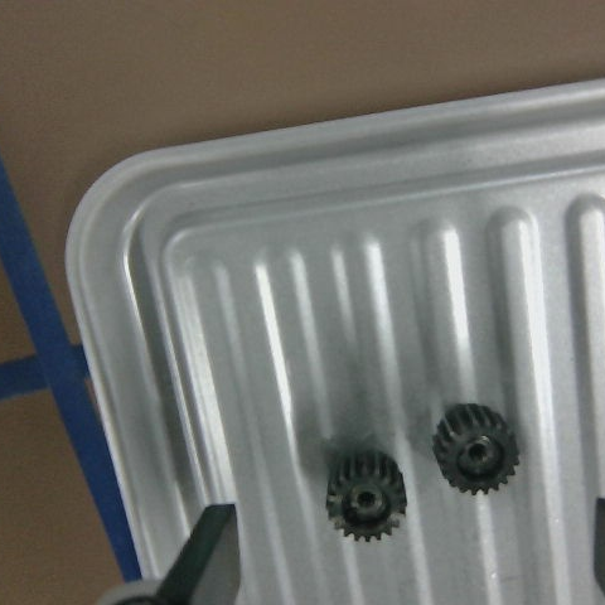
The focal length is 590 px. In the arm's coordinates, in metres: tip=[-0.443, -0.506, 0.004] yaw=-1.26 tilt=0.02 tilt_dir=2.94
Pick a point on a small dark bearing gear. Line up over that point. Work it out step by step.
Small dark bearing gear: at (474, 441)
Going straight down, the gripper lands at: (411, 502)
Offset right in the picture ≈ 0.015 m
Offset up in the picture ≈ 0.021 m
Picture right, in the arm's axes = (cos(yaw), sin(yaw)) = (cos(-1.26), sin(-1.26)) = (0.306, -0.952)
Picture up, in the arm's axes = (-sin(yaw), cos(yaw)) = (0.952, 0.306)
Move = offset right × picture right + offset up × picture up = 0.015 × (0.306, -0.952) + 0.021 × (0.952, 0.306) = (0.025, -0.008) m
Goal = tip + move = (-0.443, -0.506) + (0.025, -0.008) = (-0.418, -0.514) m
Distance to move = √(0.025² + (-0.008)²) = 0.026 m
Lined up before moving (within 0.02 m)? 0.026 ≥ 0.02, so no
